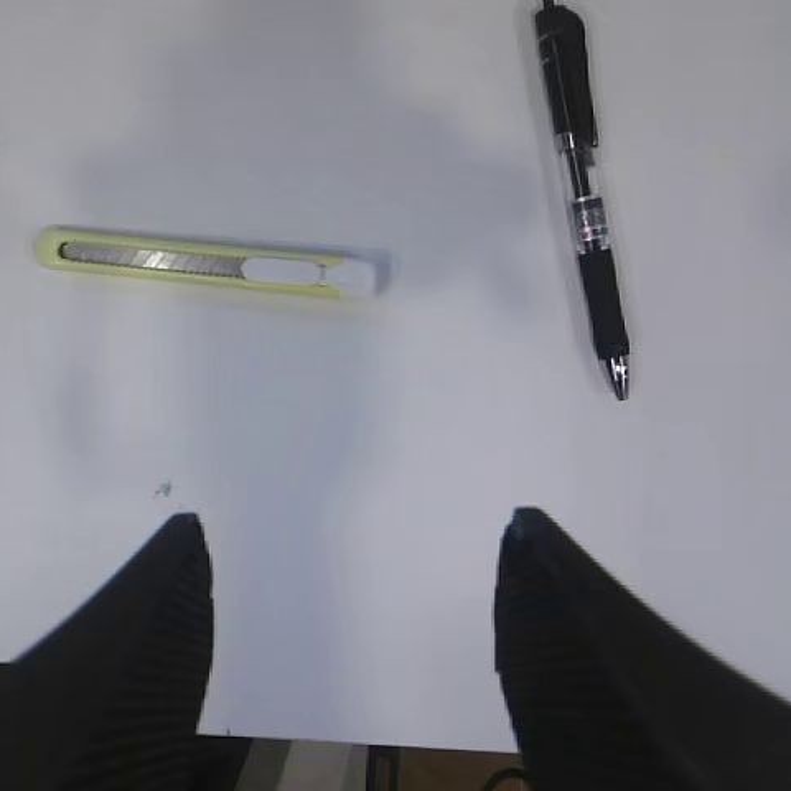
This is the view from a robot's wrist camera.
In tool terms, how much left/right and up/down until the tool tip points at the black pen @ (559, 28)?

76 millimetres right and 63 millimetres up

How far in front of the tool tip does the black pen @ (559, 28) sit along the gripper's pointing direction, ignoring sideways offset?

about 198 millimetres

